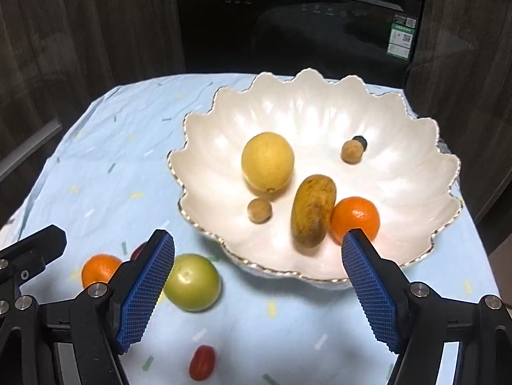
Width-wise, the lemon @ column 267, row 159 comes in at 5.1 cm.
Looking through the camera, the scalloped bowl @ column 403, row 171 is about 28.4 cm away.
